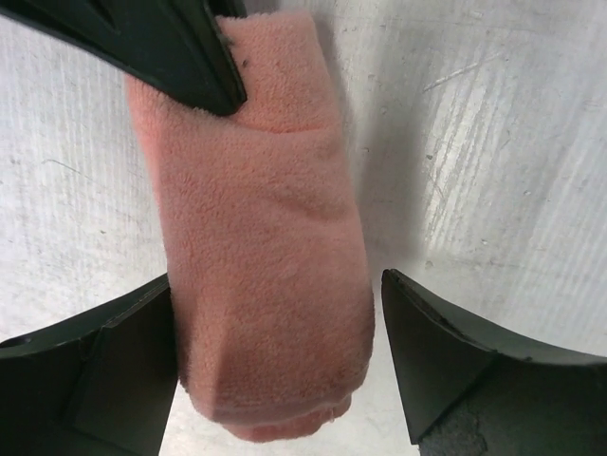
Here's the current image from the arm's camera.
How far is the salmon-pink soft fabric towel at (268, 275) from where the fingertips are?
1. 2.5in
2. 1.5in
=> 2
